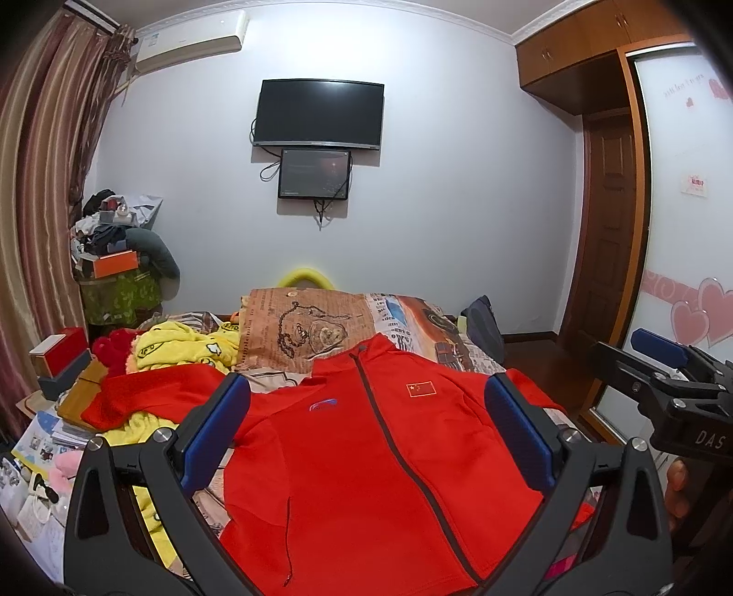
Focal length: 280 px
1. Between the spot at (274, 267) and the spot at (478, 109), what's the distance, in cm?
172.4 centimeters
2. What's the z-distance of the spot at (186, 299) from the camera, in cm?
159.6 centimeters
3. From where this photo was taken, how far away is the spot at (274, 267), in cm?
163.9 centimeters
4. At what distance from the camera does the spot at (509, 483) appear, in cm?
28.1 centimeters
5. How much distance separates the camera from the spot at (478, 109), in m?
1.506 meters
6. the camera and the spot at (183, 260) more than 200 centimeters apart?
no
